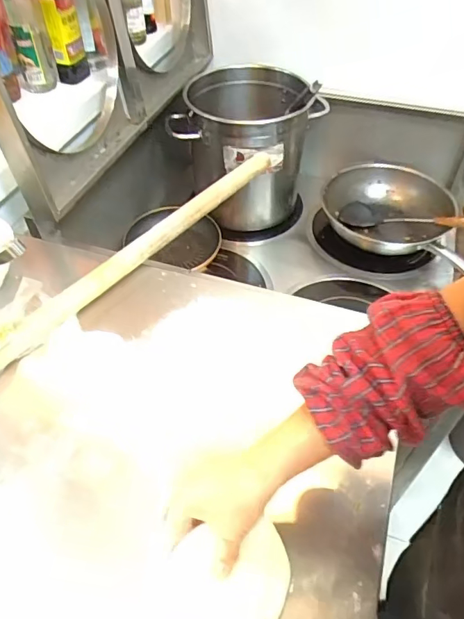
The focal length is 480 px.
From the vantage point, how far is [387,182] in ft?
4.305

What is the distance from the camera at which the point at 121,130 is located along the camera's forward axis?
1.000m

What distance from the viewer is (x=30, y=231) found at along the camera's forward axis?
2.788ft

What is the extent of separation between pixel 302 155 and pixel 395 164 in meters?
0.272

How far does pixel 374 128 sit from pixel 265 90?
0.301 metres

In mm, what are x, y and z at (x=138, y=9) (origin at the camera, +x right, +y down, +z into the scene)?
(-218, -699, 1090)

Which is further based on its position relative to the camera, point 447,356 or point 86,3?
point 86,3

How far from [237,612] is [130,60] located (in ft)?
3.319

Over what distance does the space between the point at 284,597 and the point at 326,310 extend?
402 mm

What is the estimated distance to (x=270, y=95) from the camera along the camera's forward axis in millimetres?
1262

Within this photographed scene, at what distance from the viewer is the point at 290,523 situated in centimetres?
49.7

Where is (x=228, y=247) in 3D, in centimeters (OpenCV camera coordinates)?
(-1.0, -16.3, 124.7)

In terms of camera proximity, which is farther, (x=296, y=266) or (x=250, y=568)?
(x=296, y=266)

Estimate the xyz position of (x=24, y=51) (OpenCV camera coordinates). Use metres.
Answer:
(-0.411, -0.511, 0.926)

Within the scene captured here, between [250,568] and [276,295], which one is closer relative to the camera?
[250,568]

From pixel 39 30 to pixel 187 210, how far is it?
530 mm

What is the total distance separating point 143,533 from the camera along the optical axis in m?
0.515

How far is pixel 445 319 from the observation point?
353mm

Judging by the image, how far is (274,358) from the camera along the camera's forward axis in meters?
0.674

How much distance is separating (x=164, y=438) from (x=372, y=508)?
0.249 metres

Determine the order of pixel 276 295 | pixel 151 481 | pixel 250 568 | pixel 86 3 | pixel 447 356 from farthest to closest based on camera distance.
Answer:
pixel 86 3, pixel 276 295, pixel 151 481, pixel 250 568, pixel 447 356

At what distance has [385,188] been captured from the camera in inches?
51.63

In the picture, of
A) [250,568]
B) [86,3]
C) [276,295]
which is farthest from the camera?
[86,3]
